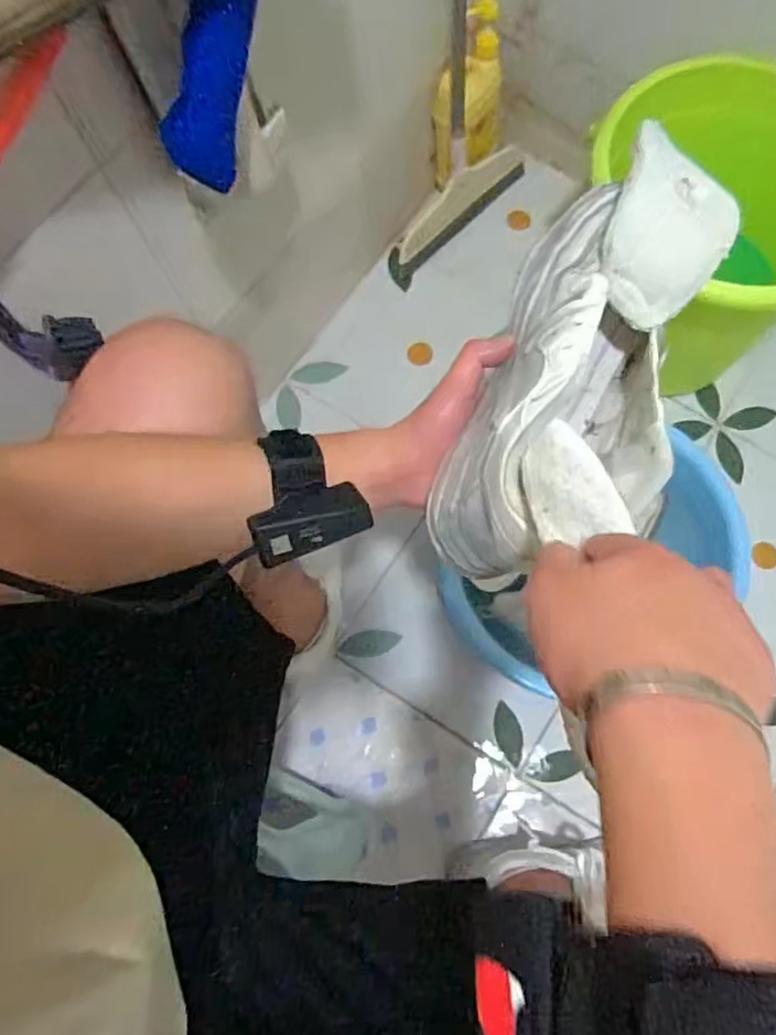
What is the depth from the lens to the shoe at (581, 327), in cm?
41.4
